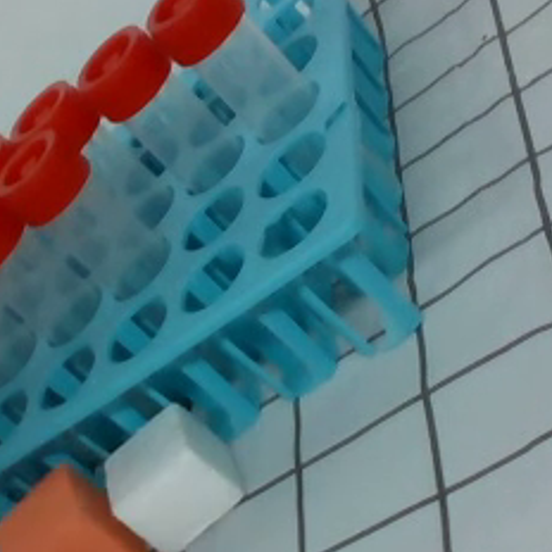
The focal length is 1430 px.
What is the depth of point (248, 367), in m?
0.431
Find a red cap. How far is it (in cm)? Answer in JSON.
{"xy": [201, 8], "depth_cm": 43.1}
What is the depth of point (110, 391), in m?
0.431
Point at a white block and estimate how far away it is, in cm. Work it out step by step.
Position in the image: (174, 479)
Edges: (125, 522), (218, 441)
Apparent span = sqrt((218 - 125)^2 + (522 - 441)^2) = 123 px
Real span: about 3.7 cm
Distance = focal length * real span / apparent span = 1430 * 3.7 / 123 = 43.0 cm
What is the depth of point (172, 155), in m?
0.464
